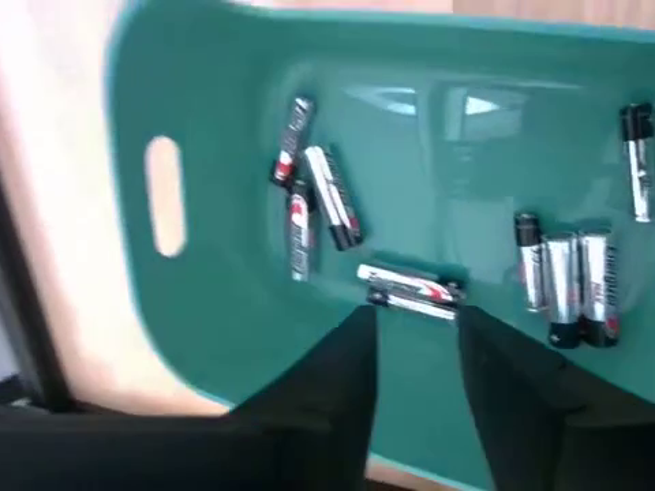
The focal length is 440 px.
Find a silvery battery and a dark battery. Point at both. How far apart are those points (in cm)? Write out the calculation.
Silvery battery: pixel (595, 239), depth ≈ 17.4 cm
Dark battery: pixel (302, 108), depth ≈ 19.8 cm
Gap in the image plane ≈ 13.4 cm
Depth gap = 19.8 - 17.4 = 2.4 cm
Distance = √(gap in the image plane² + depth gap²) = √(13.4² + 2.4²) = 13.6 cm
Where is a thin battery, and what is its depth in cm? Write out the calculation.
Position in the image: (429, 291)
Edges: (356, 274), (463, 297)
Apparent size = √((463 - 356)² + (297 - 274)²) = 109 px
True size ≈ 5.1 cm
Distance = focal length · true size / apparent size = 440 · 5.1 / 109 = 20.6 cm
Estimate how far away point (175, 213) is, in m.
0.252
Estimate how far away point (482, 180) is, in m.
0.189
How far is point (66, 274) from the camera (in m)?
0.302
